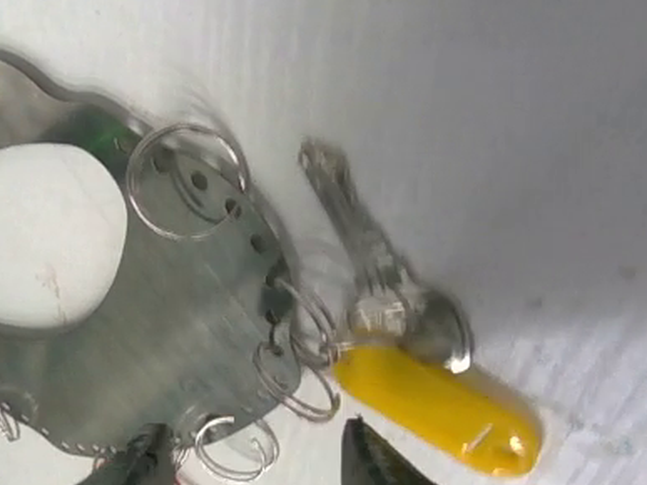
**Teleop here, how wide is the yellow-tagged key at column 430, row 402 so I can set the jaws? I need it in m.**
Approximately 0.015m.

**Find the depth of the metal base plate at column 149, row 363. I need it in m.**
Approximately 0.211m.

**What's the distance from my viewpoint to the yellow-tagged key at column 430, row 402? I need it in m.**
Approximately 0.150m.

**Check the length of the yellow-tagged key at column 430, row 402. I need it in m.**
Approximately 0.045m.

